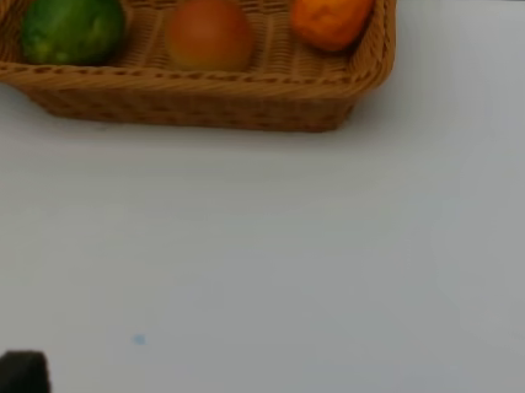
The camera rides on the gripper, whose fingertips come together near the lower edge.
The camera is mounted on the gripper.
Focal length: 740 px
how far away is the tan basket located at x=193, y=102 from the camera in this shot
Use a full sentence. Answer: From the viewpoint of this photo, the tan basket is 52.5 cm away.
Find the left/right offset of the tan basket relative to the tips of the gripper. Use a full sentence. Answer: The side-to-side move that centers the gripper on the tan basket is 7.9 cm to the left.
